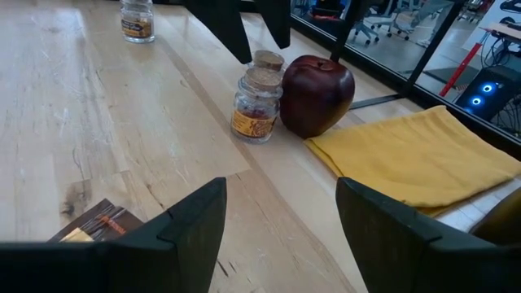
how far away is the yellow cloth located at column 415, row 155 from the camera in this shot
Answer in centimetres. 27.5
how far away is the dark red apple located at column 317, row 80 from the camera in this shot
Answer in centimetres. 22.4
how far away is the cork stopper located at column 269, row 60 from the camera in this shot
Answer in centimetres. 25.0
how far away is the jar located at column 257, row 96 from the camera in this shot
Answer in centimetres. 21.5
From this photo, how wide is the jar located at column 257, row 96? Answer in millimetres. 39
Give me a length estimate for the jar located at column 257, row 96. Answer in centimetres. 6.6
